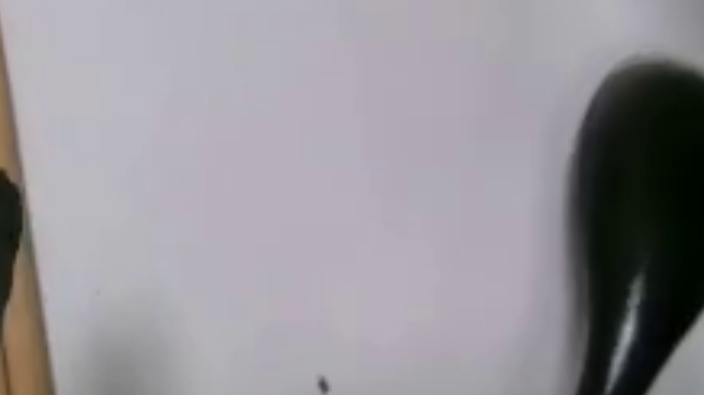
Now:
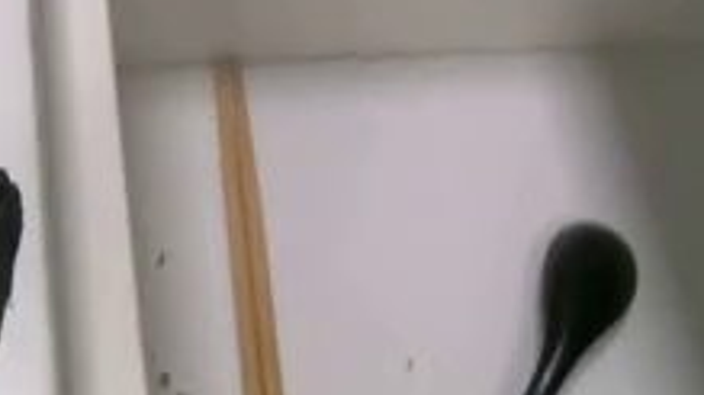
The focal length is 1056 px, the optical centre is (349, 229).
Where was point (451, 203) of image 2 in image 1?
[396, 39]
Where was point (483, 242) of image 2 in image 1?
[463, 115]
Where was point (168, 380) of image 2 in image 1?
out of view
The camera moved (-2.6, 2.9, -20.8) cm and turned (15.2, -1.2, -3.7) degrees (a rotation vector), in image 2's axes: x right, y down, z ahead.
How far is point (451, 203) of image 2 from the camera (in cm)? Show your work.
Same point in image 1: (396, 39)
Lens distortion: small
With the camera's turn undone = (396, 39) rotated by (-15.2, 1.2, 3.7) degrees = (421, 325)
Parallax in y = 325 - 203 = 122 px
Pixels from centre = 325 - 229 = 96 px
Depth = (focal length * move down - pixels from centre * move ahead) / parallax = (1056 * 2.9 - 96 * (-20.8)) / 122 = (3062.4 - (-1996.8)) / 122 = 5059.2 / 122 = 41.5 cm
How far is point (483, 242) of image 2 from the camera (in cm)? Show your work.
Same point in image 1: (463, 115)
Lens distortion: small
With the camera's turn undone = (463, 115) rotated by (-15.2, 1.2, 3.7) degrees = (485, 405)
Parallax in y = 405 - 242 = 163 px
Pixels from centre = 405 - 229 = 176 px
Depth = (focal length * move down - pixels from centre * move ahead) / parallax = (1056 * 2.9 - 176 * (-20.8)) / 163 = (3062.4 - (-3660.8)) / 163 = 6723.2 / 163 = 41.2 cm
